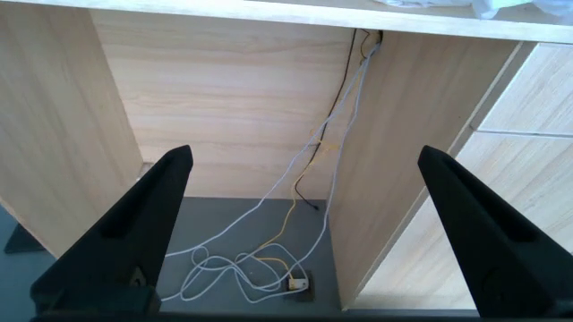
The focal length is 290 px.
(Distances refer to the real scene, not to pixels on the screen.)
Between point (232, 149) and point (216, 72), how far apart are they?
0.305 m

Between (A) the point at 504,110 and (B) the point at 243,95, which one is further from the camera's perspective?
(B) the point at 243,95

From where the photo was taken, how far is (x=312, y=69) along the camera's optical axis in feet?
2.845

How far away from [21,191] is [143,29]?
47.5 centimetres

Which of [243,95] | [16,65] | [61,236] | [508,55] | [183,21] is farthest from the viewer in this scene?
[243,95]

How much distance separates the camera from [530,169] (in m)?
0.476

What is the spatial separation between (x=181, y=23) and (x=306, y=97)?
40.6 centimetres

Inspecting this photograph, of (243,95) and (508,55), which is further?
(243,95)

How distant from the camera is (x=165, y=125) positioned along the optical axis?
998 mm

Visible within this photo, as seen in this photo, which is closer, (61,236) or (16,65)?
(16,65)

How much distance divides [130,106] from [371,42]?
2.455 feet

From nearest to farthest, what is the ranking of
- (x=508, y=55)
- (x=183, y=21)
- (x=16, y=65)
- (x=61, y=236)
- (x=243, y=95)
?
(x=508, y=55), (x=16, y=65), (x=61, y=236), (x=183, y=21), (x=243, y=95)

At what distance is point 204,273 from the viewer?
3.516 feet

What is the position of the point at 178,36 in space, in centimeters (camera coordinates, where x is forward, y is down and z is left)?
(79.0, -35.5, 28.7)

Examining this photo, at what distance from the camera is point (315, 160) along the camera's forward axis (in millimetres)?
1123

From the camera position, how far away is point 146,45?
0.805 meters

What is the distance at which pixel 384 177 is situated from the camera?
723 mm

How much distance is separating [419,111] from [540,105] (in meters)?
0.205

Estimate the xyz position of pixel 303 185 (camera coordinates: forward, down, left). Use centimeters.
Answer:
(122.6, 6.7, -7.1)

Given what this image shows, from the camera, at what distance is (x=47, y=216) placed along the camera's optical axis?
0.646 metres

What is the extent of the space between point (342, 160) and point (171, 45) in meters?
0.653

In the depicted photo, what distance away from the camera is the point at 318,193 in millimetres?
1267

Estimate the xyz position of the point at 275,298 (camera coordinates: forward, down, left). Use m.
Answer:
(1.041, 0.448, 0.039)
